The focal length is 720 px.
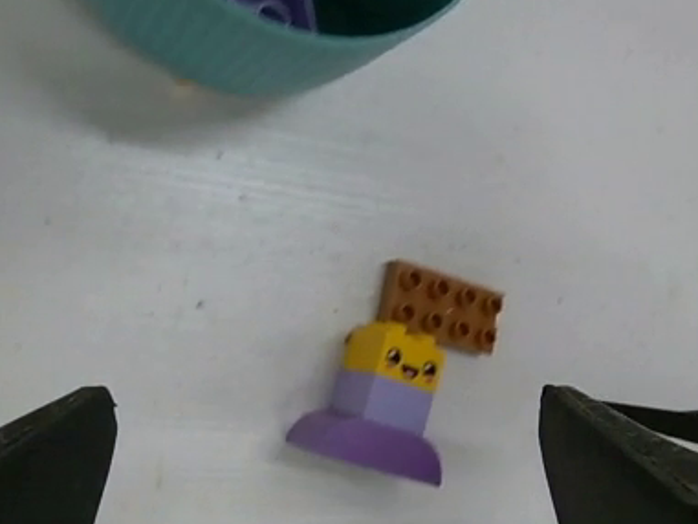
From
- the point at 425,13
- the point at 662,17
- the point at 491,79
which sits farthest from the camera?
the point at 662,17

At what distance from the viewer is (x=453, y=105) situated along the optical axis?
14.30 inches

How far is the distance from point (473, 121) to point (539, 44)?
6.4 cm

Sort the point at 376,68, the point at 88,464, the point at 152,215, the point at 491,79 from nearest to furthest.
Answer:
the point at 88,464
the point at 152,215
the point at 376,68
the point at 491,79

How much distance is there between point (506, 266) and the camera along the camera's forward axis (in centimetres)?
37.3

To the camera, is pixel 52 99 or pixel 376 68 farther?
pixel 376 68

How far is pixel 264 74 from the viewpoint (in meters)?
0.253

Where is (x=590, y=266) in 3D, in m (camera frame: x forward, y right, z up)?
(0.401, 0.135, -0.003)

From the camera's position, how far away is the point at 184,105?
0.299 metres

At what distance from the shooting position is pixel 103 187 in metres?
0.282

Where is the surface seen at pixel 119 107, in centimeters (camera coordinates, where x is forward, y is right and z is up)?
(28.7, -9.0, 6.0)

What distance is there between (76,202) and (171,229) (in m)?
0.038

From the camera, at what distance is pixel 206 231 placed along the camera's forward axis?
29.9 centimetres

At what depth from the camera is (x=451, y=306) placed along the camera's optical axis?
342 mm

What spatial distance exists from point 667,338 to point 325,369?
229mm

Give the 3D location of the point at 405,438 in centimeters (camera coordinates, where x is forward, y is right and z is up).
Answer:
(30.1, 2.4, -7.6)

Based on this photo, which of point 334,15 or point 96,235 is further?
point 334,15

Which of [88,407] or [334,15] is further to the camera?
[334,15]

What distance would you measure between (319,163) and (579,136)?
0.162 metres

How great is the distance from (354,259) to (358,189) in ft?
0.105

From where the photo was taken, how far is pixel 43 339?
0.875ft

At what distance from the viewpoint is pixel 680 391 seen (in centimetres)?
43.0

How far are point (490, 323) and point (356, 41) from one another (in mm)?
173
